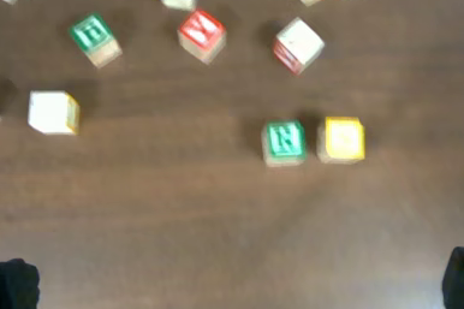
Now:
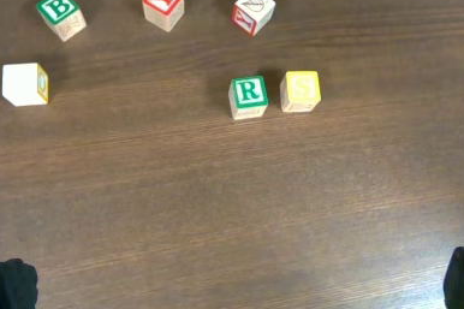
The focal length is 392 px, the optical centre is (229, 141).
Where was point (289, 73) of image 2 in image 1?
[329, 122]
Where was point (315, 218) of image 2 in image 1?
[344, 280]
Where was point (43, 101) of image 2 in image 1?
[71, 131]
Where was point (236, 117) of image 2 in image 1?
[269, 163]
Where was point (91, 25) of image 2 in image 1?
[126, 51]
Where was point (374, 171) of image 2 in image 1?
[414, 234]
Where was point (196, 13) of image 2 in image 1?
[235, 44]
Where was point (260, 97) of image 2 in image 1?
[296, 148]
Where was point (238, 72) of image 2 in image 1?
[275, 113]
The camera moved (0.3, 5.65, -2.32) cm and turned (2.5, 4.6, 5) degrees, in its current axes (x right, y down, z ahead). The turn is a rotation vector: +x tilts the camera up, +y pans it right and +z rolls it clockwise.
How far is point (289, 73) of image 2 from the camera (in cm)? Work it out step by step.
In image 1: (329, 122)
Lens distortion: small
Corrected for the turn = (329, 122) rotated by (-2.5, -4.6, -5) degrees = (295, 132)
Shift in y = 132 − 73 = 59 px
Pixels from centre = 132 − 141 = -9 px
Depth = (focal length × move down − pixels from centre × move ahead) / shift = (392 × 5.65 − (-9) × (-2.32)) / 59 = (2214.8 − 20.88) / 59 = 2193.92 / 59 = 37.2 cm
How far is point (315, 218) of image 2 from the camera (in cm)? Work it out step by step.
In image 1: (344, 280)
Lens distortion: small
Corrected for the turn = (344, 280) rotated by (-2.5, -4.6, -5) degrees = (324, 287)
Shift in y = 287 − 218 = 69 px
Pixels from centre = 287 − 141 = 146 px
Depth = (focal length × move down − pixels from centre × move ahead) / shift = (392 × 5.65 − 146 × (-2.32)) / 69 = (2214.8 − (-338.72)) / 69 = 2553.52 / 69 = 37.0 cm
